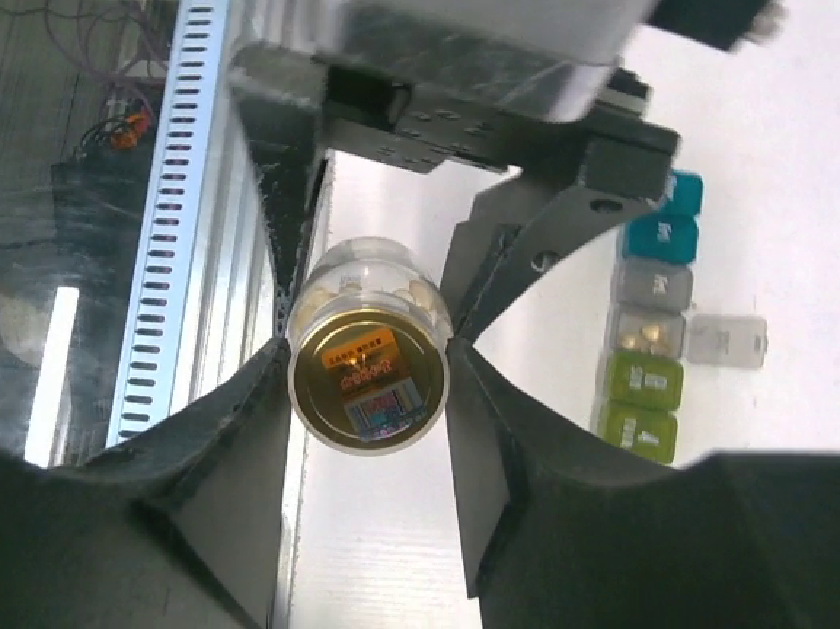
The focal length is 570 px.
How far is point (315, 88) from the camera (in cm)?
11.5
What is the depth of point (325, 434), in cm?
14.0
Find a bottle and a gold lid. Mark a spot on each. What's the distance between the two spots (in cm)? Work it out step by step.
Bottle: at (369, 329), depth: about 13.4 cm
Gold lid: at (369, 389), depth: about 13.8 cm
Gap across the image: about 1.5 cm
Depth gap = 13.8 - 13.4 = 0.4 cm
Distance = sqrt(gap across the image^2 + depth gap^2) = sqrt(1.5^2 + 0.4^2) = 1.6 cm
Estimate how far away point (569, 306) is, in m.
0.351
